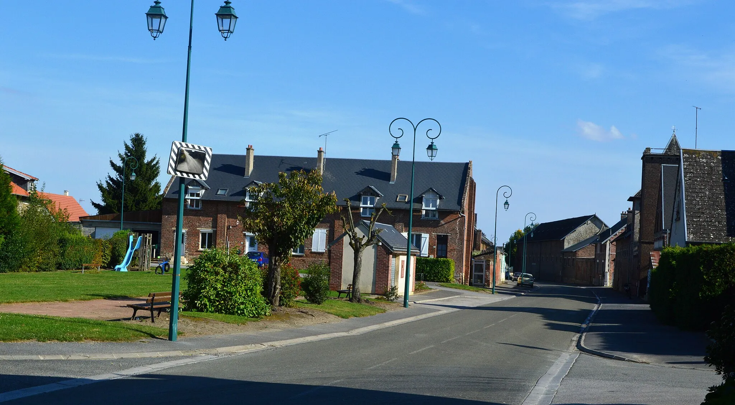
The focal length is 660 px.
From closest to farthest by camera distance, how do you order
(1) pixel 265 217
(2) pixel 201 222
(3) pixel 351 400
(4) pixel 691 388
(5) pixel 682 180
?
(3) pixel 351 400
(4) pixel 691 388
(1) pixel 265 217
(5) pixel 682 180
(2) pixel 201 222

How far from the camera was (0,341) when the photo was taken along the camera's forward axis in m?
11.6

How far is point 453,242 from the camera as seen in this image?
173 feet

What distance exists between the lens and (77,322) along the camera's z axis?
14.4 metres

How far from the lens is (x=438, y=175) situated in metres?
55.8

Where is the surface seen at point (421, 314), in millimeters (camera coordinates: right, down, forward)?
(2217, 4558, 26969)

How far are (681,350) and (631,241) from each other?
4248 cm

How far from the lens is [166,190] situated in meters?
54.7

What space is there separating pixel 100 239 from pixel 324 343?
32.1 meters

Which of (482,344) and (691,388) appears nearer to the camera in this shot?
(691,388)

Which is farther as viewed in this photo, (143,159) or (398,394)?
(143,159)

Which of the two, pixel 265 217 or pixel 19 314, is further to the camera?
pixel 265 217

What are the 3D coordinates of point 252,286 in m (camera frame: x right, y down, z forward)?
(-3.28, 2.39, 18.83)

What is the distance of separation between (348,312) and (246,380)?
13.4m

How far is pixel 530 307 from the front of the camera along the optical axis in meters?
33.9

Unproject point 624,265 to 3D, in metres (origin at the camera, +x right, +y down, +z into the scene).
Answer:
(22.55, 5.49, 58.00)

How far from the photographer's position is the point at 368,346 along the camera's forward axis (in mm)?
15617

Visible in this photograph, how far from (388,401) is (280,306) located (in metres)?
12.8

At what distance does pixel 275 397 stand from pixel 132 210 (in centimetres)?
6682

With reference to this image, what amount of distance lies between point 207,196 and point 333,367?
4465 cm

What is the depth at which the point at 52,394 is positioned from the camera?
827cm

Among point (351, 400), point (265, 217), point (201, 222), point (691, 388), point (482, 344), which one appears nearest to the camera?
point (351, 400)

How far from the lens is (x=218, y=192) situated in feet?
180
